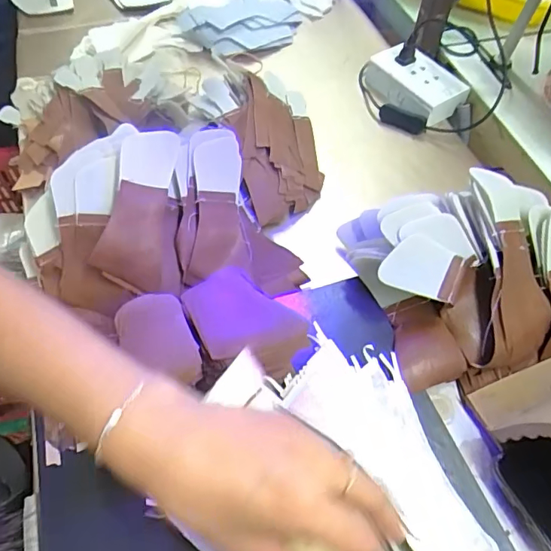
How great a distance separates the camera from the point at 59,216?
437 mm

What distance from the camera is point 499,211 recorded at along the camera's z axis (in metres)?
0.407

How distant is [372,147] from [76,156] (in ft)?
1.147

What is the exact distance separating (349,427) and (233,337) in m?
0.109

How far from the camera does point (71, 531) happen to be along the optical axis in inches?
13.21

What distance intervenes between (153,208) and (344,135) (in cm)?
29.0

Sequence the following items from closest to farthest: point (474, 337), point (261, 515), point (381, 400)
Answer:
point (261, 515) → point (381, 400) → point (474, 337)

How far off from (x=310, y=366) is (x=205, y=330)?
90 mm

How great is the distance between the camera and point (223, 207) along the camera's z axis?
466 millimetres

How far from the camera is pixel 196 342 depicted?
1.189 feet

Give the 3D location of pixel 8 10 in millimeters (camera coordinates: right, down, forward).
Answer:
(-426, -422, 772)

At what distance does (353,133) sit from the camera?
61.7 cm

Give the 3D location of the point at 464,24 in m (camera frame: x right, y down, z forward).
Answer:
(0.263, -0.349, 0.673)

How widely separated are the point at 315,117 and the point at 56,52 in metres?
0.416

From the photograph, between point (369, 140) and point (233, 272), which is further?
point (369, 140)

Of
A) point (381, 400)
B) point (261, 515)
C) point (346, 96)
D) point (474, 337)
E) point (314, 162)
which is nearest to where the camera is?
point (261, 515)

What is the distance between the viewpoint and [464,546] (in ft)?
1.039

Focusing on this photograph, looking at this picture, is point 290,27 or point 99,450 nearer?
point 99,450

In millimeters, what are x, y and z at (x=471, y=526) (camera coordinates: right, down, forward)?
(131, 168, 324)

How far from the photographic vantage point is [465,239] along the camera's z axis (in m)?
0.412

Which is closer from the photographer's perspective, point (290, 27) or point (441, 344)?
point (441, 344)

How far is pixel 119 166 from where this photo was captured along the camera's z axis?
42.1cm

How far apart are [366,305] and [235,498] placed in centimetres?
26.2
